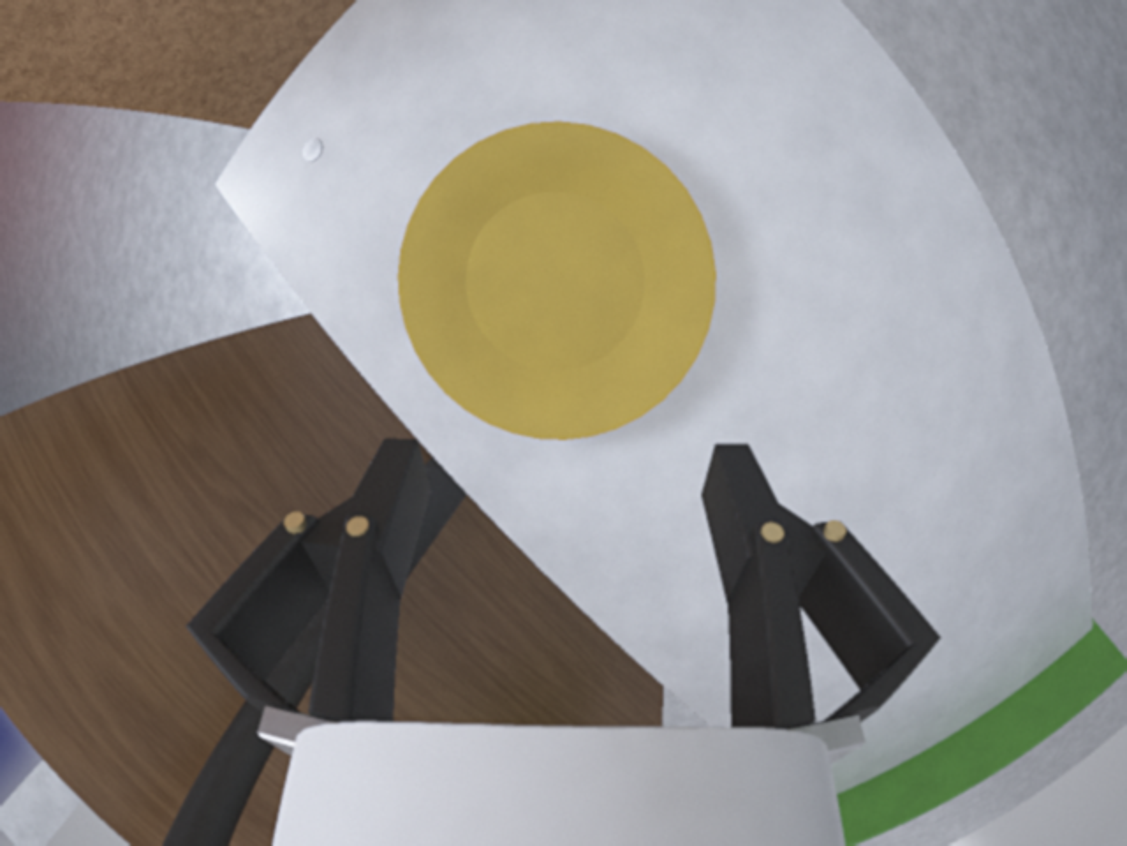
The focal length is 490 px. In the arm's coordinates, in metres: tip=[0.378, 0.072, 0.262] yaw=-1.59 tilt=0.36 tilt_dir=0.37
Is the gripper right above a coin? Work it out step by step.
Coin: at (312, 148)
Going straight down, the gripper lands at: (619, 321)
Offset right in the image ≈ -0.280 m
Offset up in the image ≈ 0.167 m
Image right, in the arm's axes = (cos(yaw), sin(yaw)) = (cos(-1.59), sin(-1.59)) = (-0.019, -1.000)
Image up, in the arm's axes = (-sin(yaw), cos(yaw)) = (1.000, -0.019)
Move = offset right * image right + offset up * image up = -0.280 * (-0.019, -1.000) + 0.167 * (1.000, -0.019) = (0.172, 0.277) m
Goal = tip + move = (0.378, 0.072) + (0.172, 0.277) = (0.550, 0.349) m
Length of the move = sqrt(0.172^2 + 0.277^2) = 0.326 m
Lined up (within 0.02 m)? 0.326 >= 0.02, so no
